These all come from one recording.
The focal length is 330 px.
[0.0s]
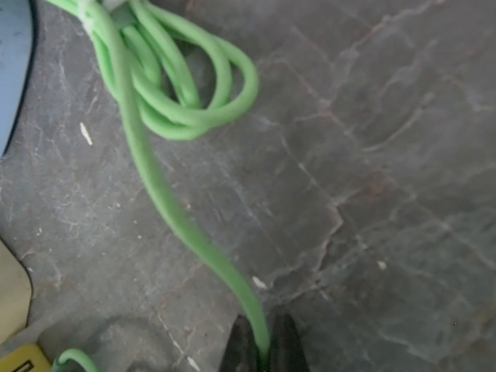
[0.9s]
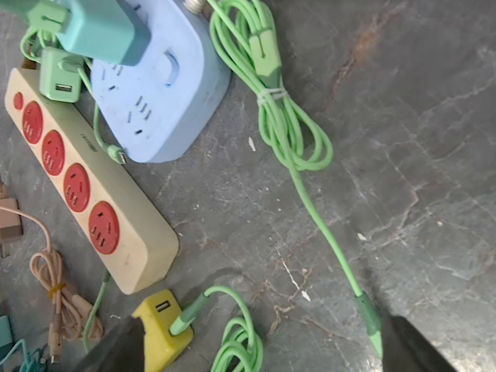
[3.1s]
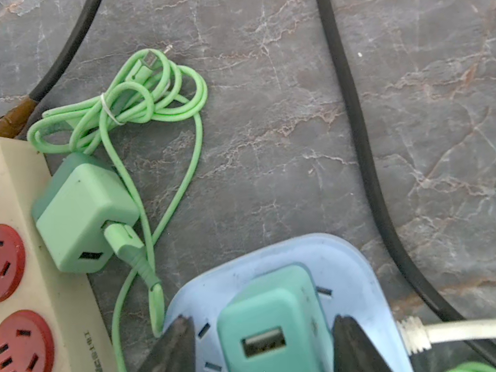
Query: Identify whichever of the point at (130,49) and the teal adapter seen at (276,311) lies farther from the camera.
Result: The point at (130,49).
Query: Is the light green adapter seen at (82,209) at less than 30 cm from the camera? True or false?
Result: True.
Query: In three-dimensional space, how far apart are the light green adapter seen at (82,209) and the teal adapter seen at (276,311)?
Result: Approx. 11.4 cm.
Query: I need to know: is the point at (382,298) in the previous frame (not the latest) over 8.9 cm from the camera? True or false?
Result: True.
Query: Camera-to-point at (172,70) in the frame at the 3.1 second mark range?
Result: Approx. 17.4 cm.
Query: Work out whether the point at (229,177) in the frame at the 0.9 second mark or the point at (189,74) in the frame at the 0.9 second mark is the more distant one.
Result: The point at (229,177) in the frame at the 0.9 second mark.
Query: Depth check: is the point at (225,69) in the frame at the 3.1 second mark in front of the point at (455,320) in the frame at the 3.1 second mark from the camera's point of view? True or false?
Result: False.
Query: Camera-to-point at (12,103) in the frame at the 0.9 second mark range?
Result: Approx. 33.3 cm.
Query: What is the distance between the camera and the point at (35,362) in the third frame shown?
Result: Approx. 17.1 cm.
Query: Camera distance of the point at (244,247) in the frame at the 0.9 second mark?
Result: Approx. 21.7 cm.
